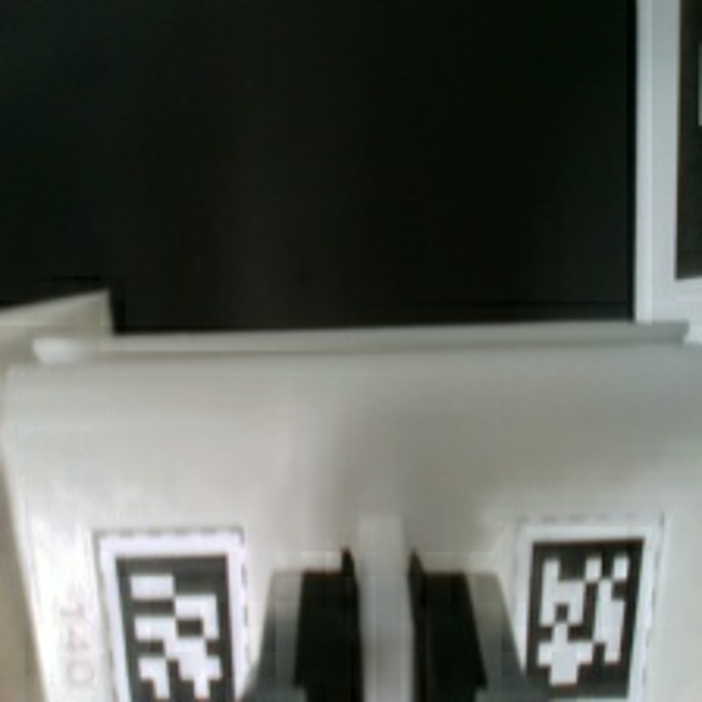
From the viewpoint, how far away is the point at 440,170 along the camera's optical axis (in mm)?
146

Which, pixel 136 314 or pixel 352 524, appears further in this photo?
pixel 136 314

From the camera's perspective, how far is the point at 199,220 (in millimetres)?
152

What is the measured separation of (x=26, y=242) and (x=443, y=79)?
0.132 meters

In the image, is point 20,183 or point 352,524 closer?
point 352,524

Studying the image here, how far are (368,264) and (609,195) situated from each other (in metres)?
0.070

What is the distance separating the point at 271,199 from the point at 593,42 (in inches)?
3.75

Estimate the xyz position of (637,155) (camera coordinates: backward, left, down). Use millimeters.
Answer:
(-141, -80, -30)

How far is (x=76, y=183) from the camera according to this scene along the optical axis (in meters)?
0.154

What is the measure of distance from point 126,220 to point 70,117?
2.4cm

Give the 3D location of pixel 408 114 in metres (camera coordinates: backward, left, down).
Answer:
(-0.144, -0.015, -0.038)

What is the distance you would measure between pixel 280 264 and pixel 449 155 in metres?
0.054

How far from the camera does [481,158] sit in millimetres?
144

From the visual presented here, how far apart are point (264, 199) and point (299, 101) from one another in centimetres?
1.9

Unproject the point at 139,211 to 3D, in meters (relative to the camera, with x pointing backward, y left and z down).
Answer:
(-0.153, 0.067, -0.023)

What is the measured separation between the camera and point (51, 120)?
152 mm

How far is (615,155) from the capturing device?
0.465ft

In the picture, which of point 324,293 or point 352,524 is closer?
point 352,524

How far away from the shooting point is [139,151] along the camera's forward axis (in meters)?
0.151

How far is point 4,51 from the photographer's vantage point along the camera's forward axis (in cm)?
15.0

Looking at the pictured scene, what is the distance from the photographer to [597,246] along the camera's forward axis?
14.5cm
